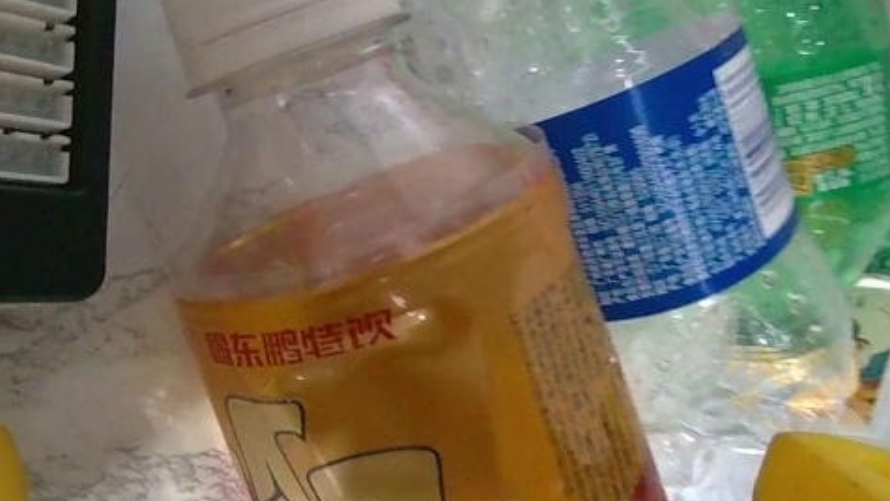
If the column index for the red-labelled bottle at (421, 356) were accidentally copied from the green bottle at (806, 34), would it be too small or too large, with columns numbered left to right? too large
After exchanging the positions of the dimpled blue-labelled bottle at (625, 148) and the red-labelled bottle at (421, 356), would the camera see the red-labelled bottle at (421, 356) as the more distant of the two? yes
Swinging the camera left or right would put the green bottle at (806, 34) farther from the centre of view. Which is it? left
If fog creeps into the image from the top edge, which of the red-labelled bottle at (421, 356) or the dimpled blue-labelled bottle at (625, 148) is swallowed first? the dimpled blue-labelled bottle
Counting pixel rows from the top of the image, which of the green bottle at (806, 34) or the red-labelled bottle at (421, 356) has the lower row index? the green bottle
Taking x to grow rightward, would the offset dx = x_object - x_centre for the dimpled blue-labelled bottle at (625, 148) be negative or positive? positive
